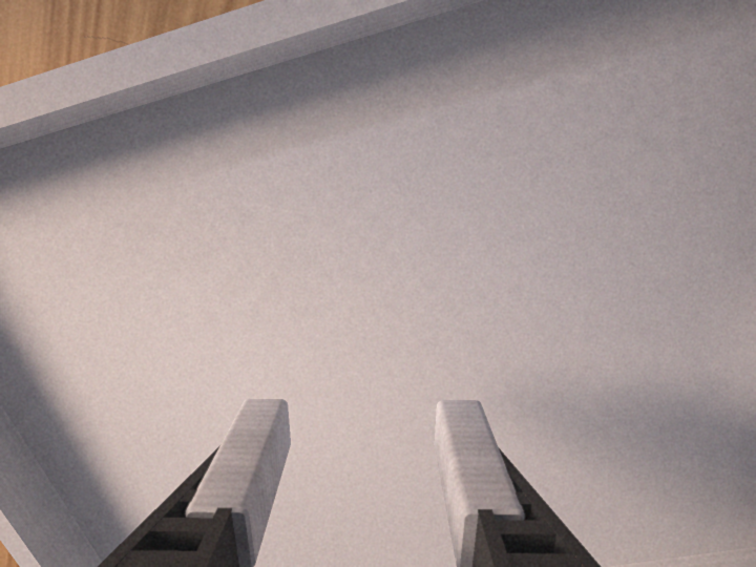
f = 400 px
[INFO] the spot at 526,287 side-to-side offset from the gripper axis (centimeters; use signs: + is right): +5
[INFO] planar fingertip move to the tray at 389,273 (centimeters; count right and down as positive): +1, -2
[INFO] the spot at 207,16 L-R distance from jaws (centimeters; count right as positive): -4
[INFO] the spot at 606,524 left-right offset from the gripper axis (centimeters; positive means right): +9
